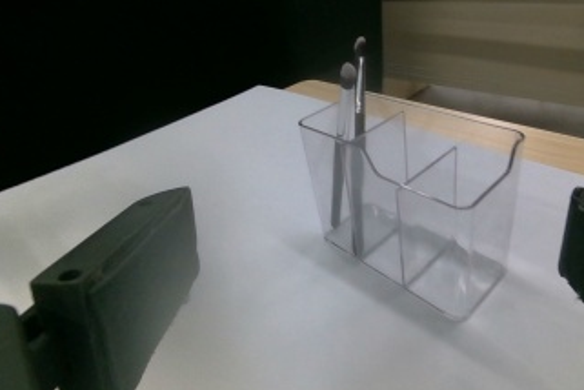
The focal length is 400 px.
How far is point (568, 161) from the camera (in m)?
0.391
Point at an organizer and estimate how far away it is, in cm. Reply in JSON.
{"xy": [415, 183], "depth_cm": 22.7}
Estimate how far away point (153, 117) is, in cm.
85.9
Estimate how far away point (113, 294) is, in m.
0.061
